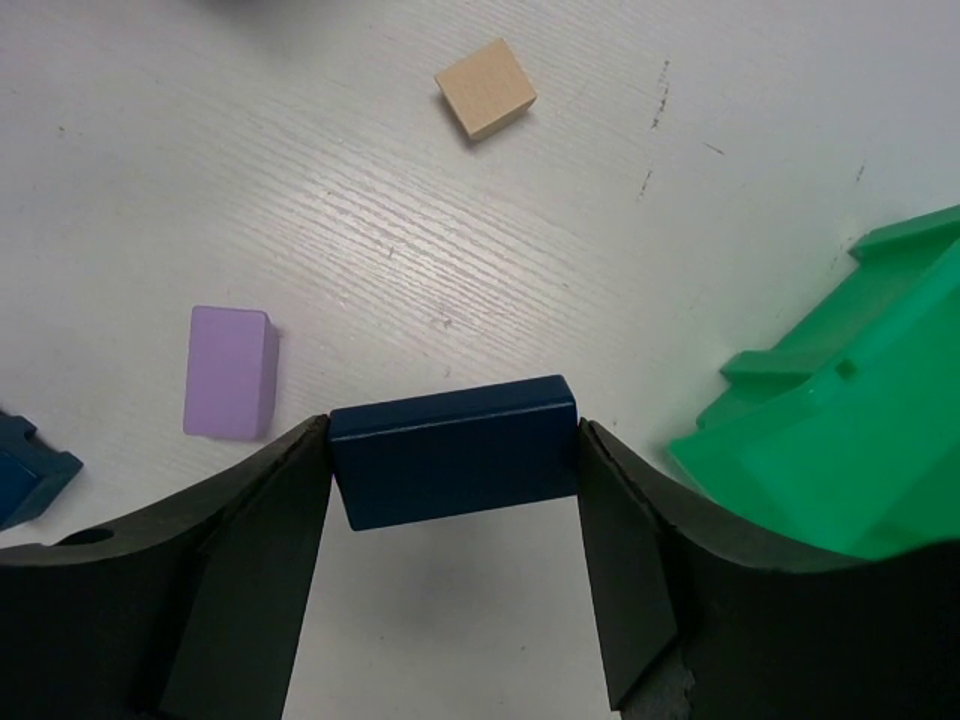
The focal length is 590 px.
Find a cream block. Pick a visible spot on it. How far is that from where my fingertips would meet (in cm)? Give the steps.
Where the fingertips would meet: at (455, 434), depth: about 14.9 cm
Cream block: at (485, 87), depth: about 25.1 cm
Ahead = object depth - fingertip depth = 25.1 - 14.9 = 10.2 cm
Right of the fingertips: about 0.8 cm
Down from the fingertips: about -13.7 cm
Straight-line distance = sqrt(ahead^2 + right^2 + down^2) = sqrt(10.2^2 + 0.8^2 + (-13.7)^2) = 17.1 cm
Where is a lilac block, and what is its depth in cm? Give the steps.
Pixel: (230, 372)
Edge pixels: (227, 440), (236, 309)
Apparent size = sqrt((236 - 227)^2 + (440 - 309)^2) = 131 px
True size: about 5.4 cm
Distance from the camera = focal length * true size / apparent size = 590 * 5.4 / 131 = 24.3 cm
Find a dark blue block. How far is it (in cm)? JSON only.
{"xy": [453, 452], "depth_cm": 13.7}
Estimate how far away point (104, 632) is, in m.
0.059
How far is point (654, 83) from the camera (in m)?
0.276
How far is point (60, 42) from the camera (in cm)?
25.2
